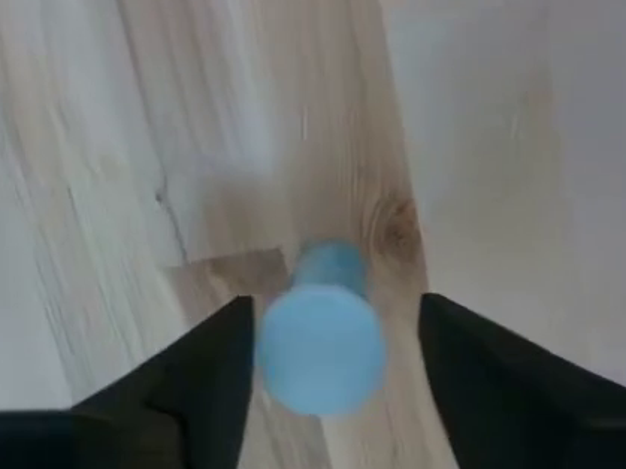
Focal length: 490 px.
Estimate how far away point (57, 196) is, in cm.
16.2
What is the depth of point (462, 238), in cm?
15.0
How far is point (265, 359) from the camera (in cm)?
9.6
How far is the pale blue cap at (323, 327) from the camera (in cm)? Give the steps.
Physical size: about 2.4 cm
Endpoints: (260, 327), (381, 327)
Size in the image = 381 - 260 = 121 px
Distance from the camera = focal length * physical size / size in the image = 490 * 2.4 / 121 = 9.7 cm
